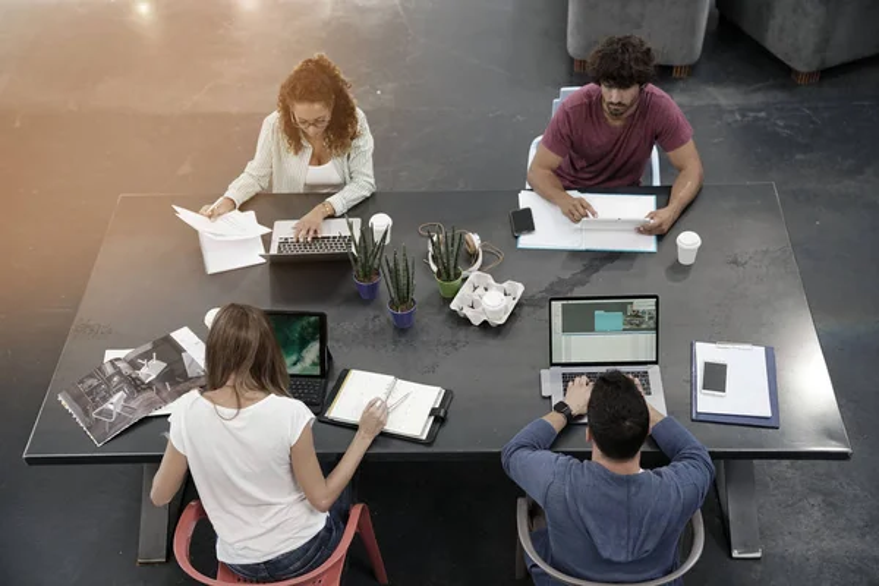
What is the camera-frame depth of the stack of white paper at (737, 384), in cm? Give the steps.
Edge pixels: (695, 380), (768, 380)
True size across the line of sight ≈ 20.9 cm
Size in the image = 768 - 695 = 73 px
Focal length ≈ 920 px
Depth = focal length × true size / size in the image = 920 × 20.9 / 73 = 263.4 cm
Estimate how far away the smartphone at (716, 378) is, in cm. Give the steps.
Edge pixels: (714, 361), (714, 394)
True size across the line of sight ≈ 9.4 cm
Size in the image = 394 - 361 = 33 px
Depth = focal length × true size / size in the image = 920 × 9.4 / 33 = 262.1 cm
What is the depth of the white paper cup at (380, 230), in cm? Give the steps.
Edge pixels: (386, 213), (386, 244)
True size across the line of sight ≈ 10.7 cm
Size in the image = 244 - 213 = 31 px
Depth = focal length × true size / size in the image = 920 × 10.7 / 31 = 317.5 cm
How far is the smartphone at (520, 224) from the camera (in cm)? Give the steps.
Edge pixels: (519, 208), (524, 234)
True size across the line of sight ≈ 9.3 cm
Size in the image = √((524 - 519)² + (234 - 208)²) = 26 px
Depth = focal length × true size / size in the image = 920 × 9.3 / 26 = 329.1 cm
